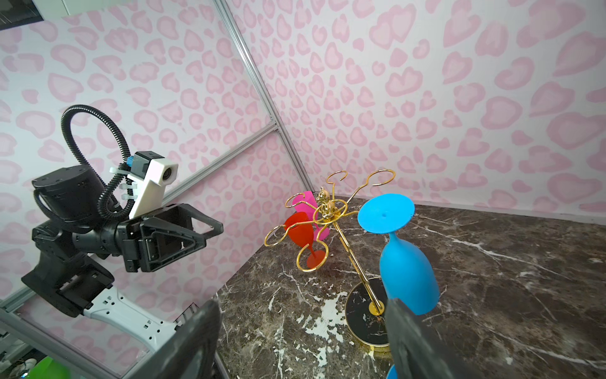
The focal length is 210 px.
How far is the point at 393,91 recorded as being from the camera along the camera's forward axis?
0.616 meters

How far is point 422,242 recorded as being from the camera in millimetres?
597

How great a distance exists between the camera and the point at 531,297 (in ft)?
1.306

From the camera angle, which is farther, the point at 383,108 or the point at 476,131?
the point at 383,108

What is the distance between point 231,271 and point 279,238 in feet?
0.855

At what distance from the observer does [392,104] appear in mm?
641

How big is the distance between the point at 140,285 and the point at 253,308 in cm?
42.6

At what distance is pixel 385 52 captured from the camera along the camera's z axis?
0.578m

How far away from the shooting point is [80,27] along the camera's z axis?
635 mm

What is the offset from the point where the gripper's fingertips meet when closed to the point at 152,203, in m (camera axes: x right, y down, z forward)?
(-0.221, -0.032, 0.220)

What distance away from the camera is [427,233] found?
614mm

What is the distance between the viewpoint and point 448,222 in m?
0.613

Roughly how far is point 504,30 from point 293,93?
64.4 centimetres

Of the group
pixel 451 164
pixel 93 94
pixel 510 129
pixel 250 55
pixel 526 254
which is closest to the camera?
pixel 526 254

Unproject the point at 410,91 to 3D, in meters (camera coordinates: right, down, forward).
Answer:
(0.305, -0.255, 0.586)

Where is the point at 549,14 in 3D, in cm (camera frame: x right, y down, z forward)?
(43.6, -28.7, 37.0)

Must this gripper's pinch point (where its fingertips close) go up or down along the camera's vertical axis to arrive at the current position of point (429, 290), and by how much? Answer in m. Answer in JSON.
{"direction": "down", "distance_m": 0.100}

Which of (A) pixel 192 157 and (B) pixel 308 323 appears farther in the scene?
(A) pixel 192 157

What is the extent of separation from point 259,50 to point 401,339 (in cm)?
101.5

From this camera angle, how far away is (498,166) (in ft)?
1.779

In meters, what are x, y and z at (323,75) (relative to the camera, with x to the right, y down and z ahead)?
(0.082, -0.377, 0.743)

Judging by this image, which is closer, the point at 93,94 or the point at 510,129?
the point at 510,129

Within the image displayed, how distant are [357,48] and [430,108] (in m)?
0.265

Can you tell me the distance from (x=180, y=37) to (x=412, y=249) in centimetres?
98.8

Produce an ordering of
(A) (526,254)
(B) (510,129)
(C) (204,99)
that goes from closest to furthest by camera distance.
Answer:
(A) (526,254)
(B) (510,129)
(C) (204,99)

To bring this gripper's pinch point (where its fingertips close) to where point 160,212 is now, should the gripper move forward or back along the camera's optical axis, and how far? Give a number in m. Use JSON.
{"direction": "forward", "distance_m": 0.214}

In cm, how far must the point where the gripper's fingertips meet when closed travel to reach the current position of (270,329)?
60.3
